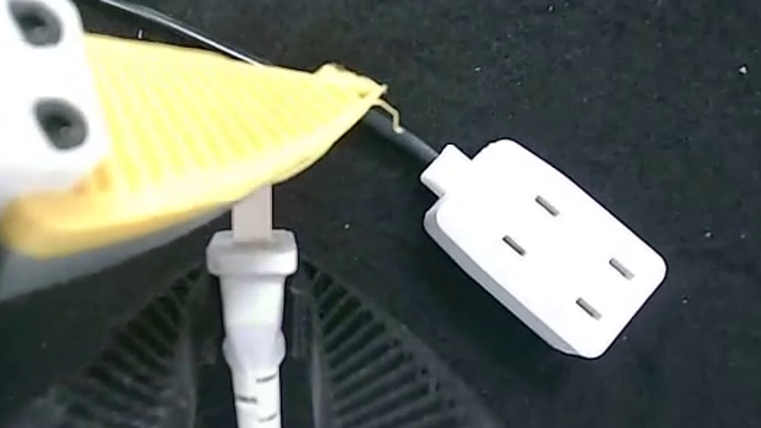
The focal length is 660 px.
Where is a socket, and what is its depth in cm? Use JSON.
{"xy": [546, 245], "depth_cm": 15.2}
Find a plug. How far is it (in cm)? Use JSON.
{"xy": [256, 331], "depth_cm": 11.8}
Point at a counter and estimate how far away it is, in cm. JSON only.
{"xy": [654, 28], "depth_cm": 17.6}
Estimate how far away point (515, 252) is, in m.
0.15
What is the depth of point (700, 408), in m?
0.17
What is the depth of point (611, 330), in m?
0.15
